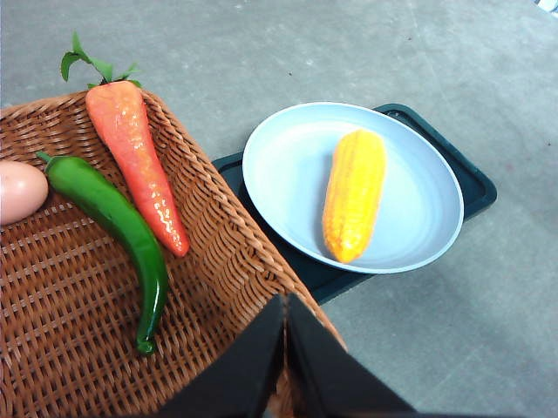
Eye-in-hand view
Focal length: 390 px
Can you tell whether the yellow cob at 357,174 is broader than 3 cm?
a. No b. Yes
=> b. Yes
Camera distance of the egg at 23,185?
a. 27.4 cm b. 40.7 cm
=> a. 27.4 cm
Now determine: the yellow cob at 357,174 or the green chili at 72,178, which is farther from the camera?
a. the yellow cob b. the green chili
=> a. the yellow cob
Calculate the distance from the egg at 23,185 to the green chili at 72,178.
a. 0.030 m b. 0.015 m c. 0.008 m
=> a. 0.030 m
